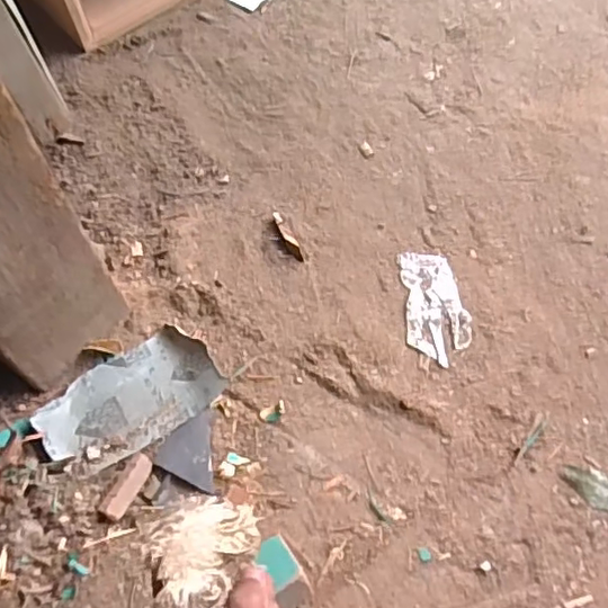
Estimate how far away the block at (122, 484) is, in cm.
55.8
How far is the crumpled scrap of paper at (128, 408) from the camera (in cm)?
60.8
